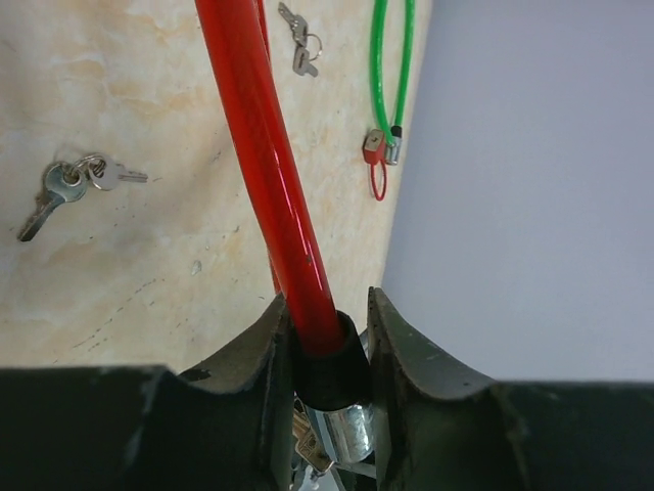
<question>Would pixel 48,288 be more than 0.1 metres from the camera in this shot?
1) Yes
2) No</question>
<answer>1</answer>
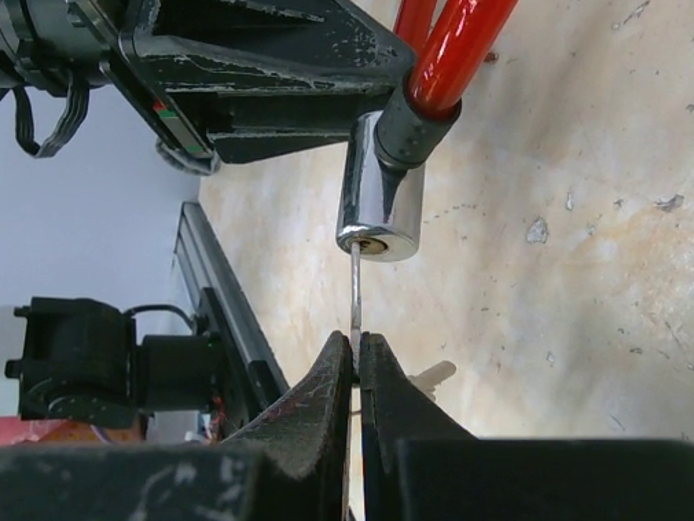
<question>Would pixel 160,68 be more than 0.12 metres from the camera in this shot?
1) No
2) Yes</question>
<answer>2</answer>
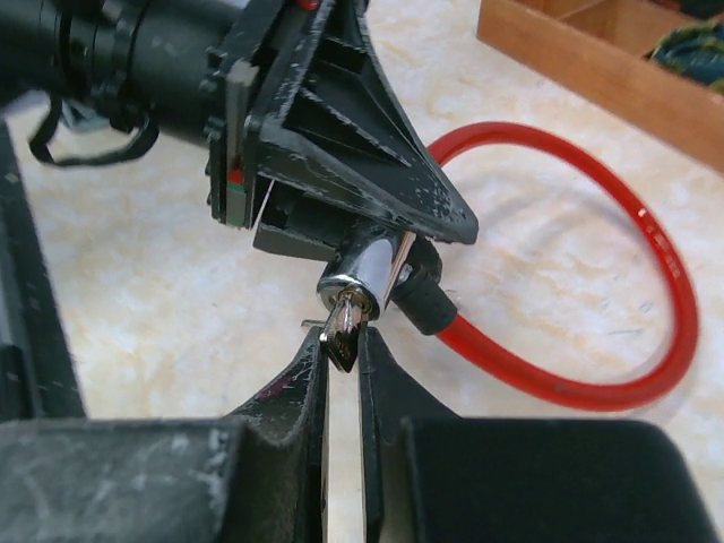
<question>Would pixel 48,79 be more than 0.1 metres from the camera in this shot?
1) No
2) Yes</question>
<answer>2</answer>
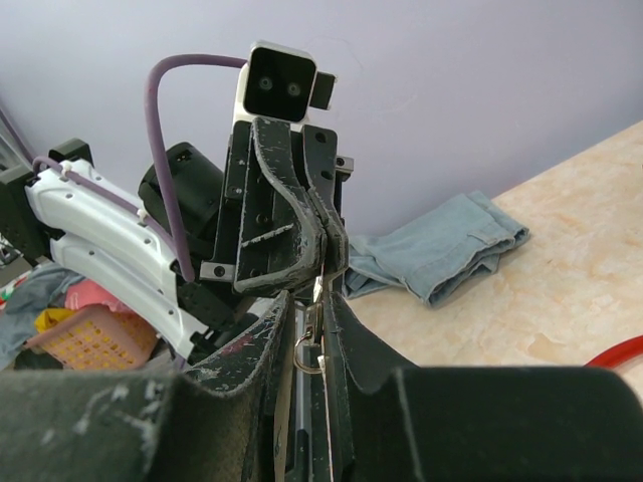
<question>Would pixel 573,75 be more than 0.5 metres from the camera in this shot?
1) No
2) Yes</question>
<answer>2</answer>
